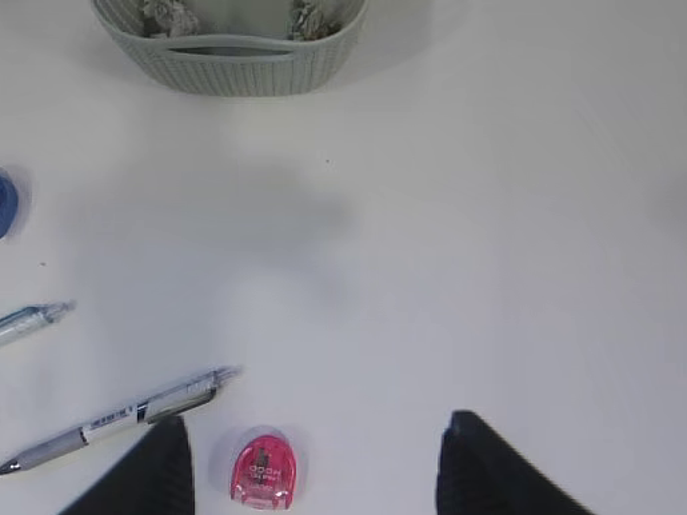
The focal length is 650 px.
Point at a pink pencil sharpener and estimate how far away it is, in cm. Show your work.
Position in the image: (266, 466)
Edge pixels: (263, 435), (263, 508)
Apparent span = 508 − 435 = 73 px
True span ≈ 4.1 cm
Depth = focal length × true span / apparent span = 650 × 4.1 / 73 = 36.5 cm
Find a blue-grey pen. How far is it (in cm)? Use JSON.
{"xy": [198, 392], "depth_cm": 39.1}
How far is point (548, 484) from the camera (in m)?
0.091
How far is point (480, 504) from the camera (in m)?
0.094
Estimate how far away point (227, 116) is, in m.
0.425
